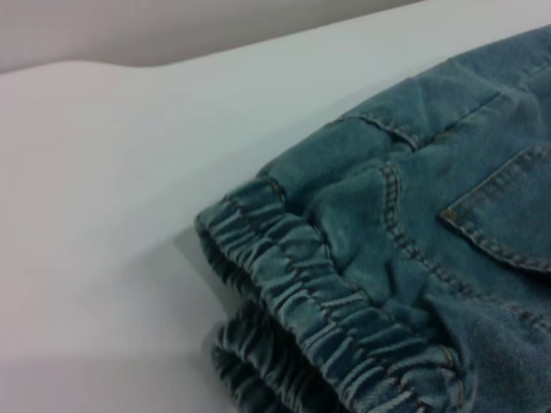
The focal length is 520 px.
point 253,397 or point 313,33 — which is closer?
point 253,397

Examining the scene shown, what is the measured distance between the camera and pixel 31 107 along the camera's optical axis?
290 millimetres

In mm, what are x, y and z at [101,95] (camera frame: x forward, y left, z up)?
(308, 98, 66)

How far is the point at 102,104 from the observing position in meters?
0.30

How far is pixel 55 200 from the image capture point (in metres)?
0.26

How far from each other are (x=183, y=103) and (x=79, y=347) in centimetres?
15.9

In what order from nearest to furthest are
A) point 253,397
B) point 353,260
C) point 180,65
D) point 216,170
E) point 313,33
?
point 253,397 < point 353,260 < point 216,170 < point 180,65 < point 313,33

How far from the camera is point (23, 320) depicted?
0.710 ft

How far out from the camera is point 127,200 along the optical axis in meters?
0.26

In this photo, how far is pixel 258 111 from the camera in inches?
12.79

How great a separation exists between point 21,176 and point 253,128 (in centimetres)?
12.9

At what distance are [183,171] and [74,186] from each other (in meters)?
0.06

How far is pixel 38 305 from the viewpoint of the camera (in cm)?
22.1

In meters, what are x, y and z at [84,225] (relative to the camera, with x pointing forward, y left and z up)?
(0.250, 0.087, -0.008)

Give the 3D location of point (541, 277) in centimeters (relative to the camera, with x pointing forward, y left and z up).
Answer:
(26.8, -13.7, -3.5)

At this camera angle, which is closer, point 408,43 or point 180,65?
point 180,65

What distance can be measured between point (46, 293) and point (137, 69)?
162 millimetres

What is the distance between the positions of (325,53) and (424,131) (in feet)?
0.38

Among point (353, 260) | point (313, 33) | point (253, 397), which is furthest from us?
point (313, 33)

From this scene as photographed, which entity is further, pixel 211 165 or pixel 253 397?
pixel 211 165

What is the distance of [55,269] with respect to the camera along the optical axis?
0.23 metres

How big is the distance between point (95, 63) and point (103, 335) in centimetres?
18.2

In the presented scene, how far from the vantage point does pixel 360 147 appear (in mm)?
276
